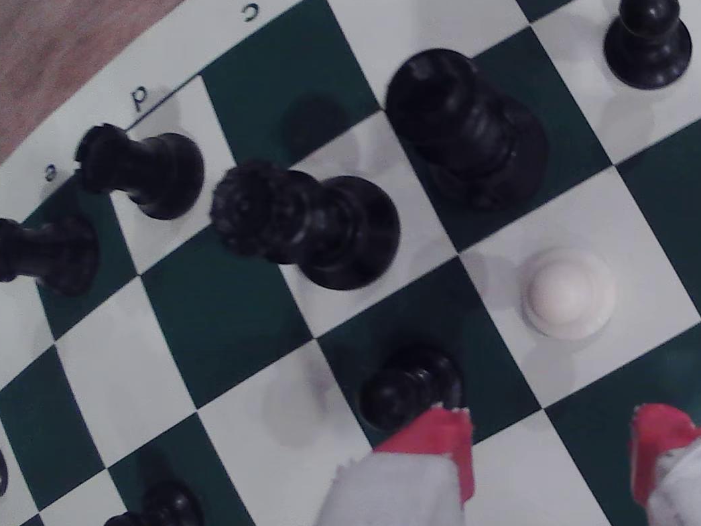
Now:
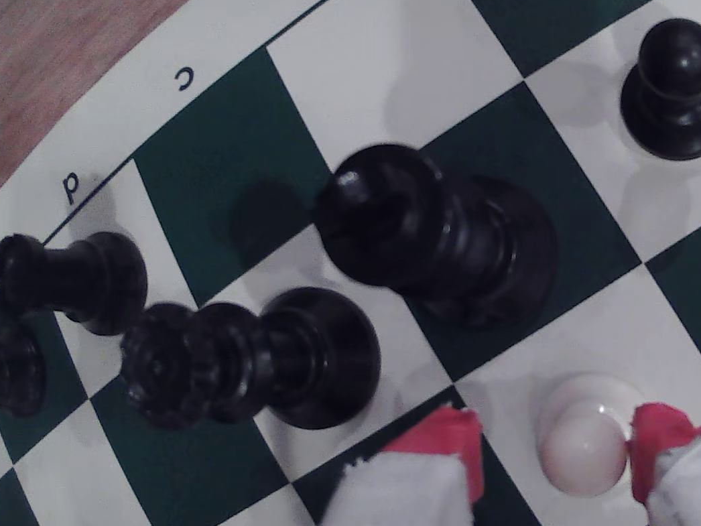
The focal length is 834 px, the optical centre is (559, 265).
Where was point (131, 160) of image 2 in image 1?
[198, 76]
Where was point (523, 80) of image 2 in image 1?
[529, 25]
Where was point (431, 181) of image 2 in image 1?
[469, 73]
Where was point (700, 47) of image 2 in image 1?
[665, 0]
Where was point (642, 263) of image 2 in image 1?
[613, 165]
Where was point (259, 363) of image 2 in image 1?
[315, 217]
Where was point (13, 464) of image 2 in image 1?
[54, 340]
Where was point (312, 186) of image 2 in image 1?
[355, 100]
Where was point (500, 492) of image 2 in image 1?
[488, 346]
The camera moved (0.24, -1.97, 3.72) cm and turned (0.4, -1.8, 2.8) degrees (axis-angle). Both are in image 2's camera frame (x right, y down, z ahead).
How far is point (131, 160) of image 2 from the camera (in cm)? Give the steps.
In image 1: (198, 76)
Lens distortion: too large to triangulate
Depth by eye: about 14.8 cm
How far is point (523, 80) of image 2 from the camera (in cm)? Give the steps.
In image 1: (529, 25)
Lens distortion: too large to triangulate
Depth by eye: about 13.8 cm
